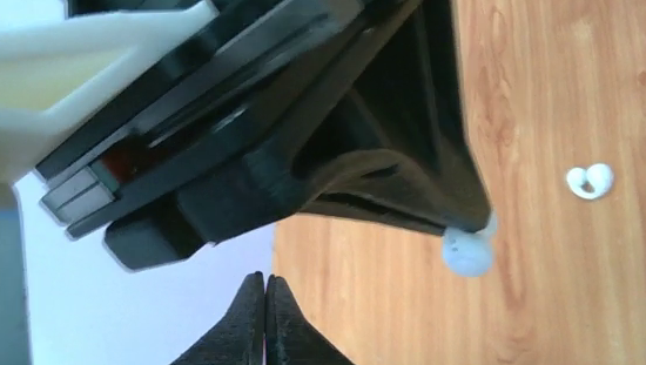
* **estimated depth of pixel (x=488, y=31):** 47.5 cm
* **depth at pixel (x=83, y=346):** 49.7 cm
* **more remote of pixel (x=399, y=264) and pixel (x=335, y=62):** pixel (x=399, y=264)
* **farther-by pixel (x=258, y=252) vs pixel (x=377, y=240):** 14.3 cm
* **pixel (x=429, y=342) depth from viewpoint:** 42.8 cm
